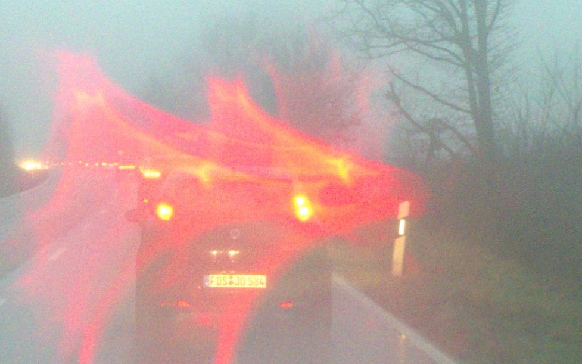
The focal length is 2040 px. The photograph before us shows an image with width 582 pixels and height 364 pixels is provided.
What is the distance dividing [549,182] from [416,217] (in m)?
11.2

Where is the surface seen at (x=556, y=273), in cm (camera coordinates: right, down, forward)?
(380, 131, 2931)

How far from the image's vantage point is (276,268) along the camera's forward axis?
1611 centimetres

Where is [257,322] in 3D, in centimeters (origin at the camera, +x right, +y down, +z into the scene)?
(-26, 111, 1616)

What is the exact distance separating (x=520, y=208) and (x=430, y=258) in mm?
14788

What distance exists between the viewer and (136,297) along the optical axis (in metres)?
16.0

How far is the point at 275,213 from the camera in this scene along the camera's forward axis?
1625 cm

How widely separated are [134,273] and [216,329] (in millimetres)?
810

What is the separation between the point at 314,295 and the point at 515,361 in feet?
5.80

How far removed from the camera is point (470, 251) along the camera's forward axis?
25.1 meters

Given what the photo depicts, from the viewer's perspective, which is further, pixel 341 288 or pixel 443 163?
pixel 443 163

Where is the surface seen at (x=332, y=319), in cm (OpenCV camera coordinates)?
(33, 108, 1616)

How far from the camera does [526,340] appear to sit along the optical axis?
1610cm

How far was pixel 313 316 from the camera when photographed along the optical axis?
639 inches

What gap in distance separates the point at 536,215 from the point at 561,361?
2134 centimetres

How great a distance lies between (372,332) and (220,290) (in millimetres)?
1259

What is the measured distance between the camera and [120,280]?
53.2ft

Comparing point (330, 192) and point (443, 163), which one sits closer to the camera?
point (330, 192)

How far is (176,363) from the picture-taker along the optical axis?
16.1 meters

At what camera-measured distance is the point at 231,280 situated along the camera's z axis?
52.9ft
